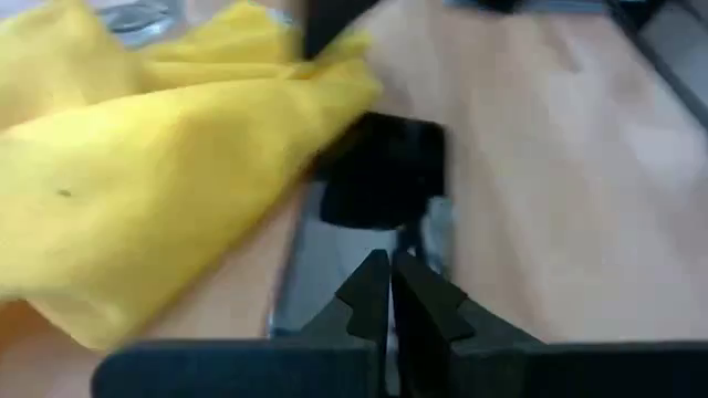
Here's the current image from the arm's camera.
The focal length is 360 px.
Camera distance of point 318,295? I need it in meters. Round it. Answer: 0.16
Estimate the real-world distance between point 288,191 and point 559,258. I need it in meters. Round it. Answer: 0.15
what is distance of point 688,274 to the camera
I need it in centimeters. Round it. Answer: 19
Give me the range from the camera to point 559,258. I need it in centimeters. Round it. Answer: 19
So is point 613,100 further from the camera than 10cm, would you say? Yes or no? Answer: yes
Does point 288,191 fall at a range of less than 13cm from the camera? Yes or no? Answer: no
